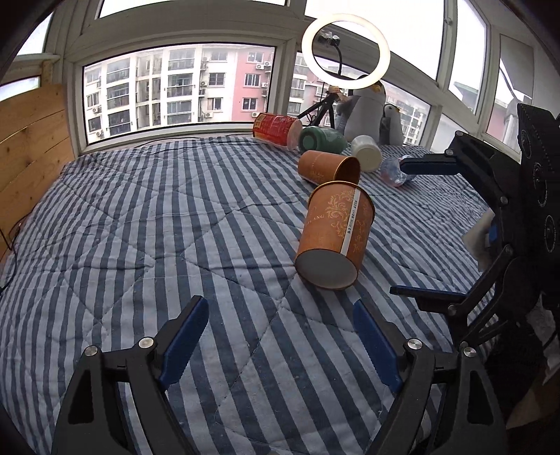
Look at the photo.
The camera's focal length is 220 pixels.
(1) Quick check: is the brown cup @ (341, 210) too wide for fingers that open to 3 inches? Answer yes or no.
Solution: No
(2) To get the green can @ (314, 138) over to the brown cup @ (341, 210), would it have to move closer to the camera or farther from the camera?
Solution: Closer
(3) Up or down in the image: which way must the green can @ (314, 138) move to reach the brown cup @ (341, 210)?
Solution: Down
